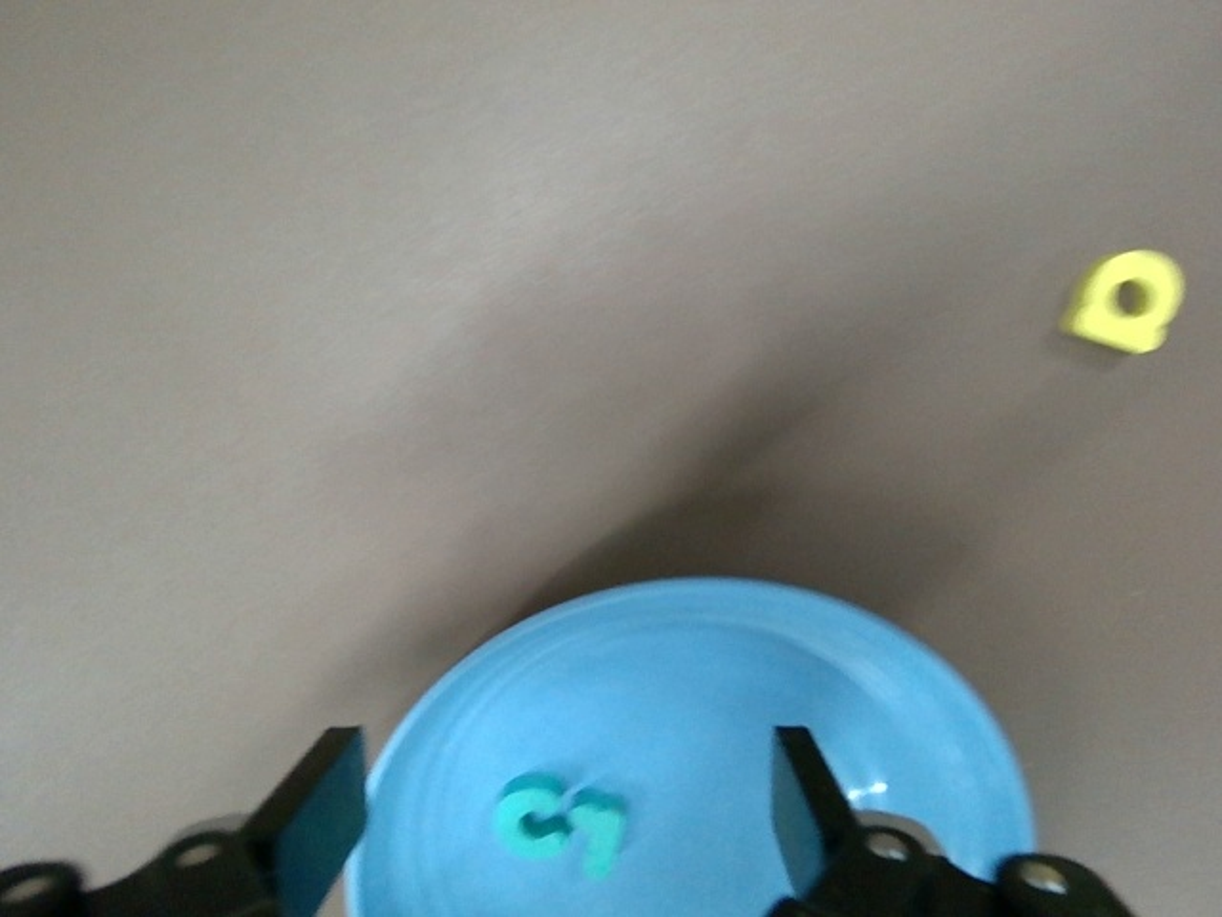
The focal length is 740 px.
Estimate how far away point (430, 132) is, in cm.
19.4
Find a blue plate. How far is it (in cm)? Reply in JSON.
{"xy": [646, 692], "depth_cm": 21.9}
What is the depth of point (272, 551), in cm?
21.6
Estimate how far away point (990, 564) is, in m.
0.22
